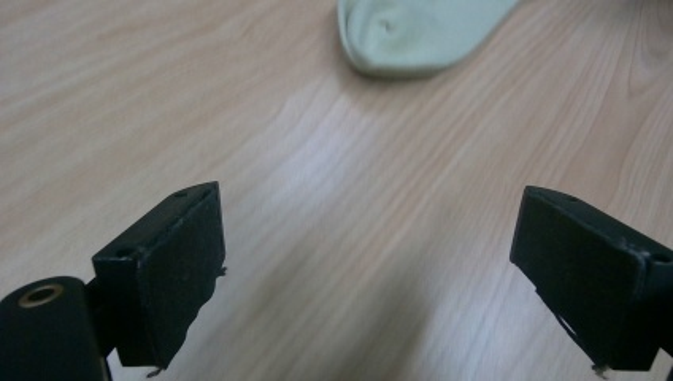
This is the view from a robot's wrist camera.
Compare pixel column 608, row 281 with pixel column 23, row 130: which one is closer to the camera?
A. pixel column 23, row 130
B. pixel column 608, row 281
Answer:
B
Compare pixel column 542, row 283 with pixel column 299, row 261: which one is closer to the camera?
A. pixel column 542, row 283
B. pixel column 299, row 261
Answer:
A
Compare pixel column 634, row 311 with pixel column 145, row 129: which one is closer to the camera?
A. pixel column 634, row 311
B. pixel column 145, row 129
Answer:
A
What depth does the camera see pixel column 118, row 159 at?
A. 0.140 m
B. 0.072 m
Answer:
A
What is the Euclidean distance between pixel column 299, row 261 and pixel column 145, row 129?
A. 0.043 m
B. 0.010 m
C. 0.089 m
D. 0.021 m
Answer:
C
